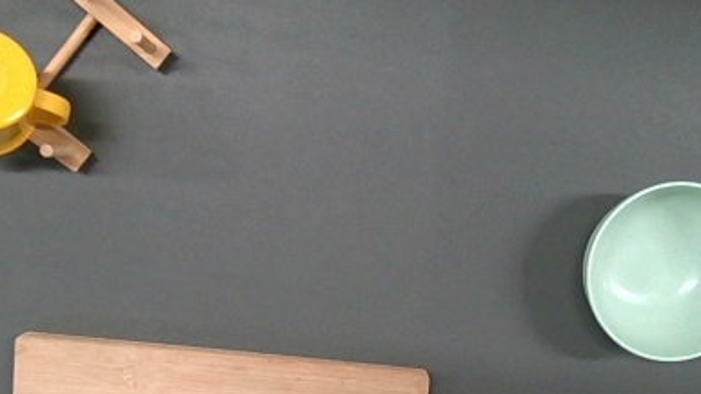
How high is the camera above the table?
The camera is at 56.4 centimetres.
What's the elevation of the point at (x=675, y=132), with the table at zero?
It's 0.0 centimetres up.
